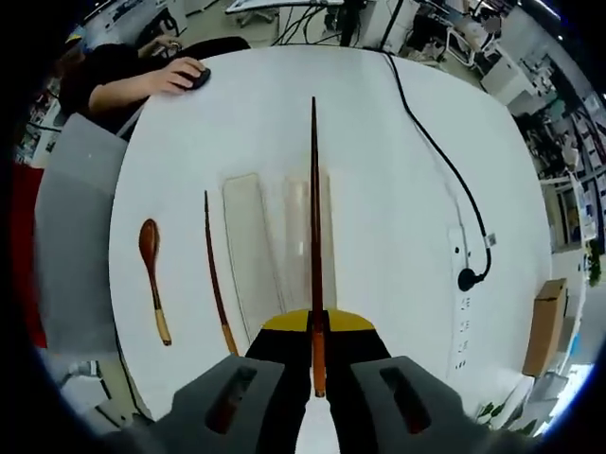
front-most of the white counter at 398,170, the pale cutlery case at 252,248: the pale cutlery case
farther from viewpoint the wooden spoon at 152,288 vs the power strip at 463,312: the power strip
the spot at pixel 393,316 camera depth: 23.0 centimetres
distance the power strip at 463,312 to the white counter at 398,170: 26.2 centimetres
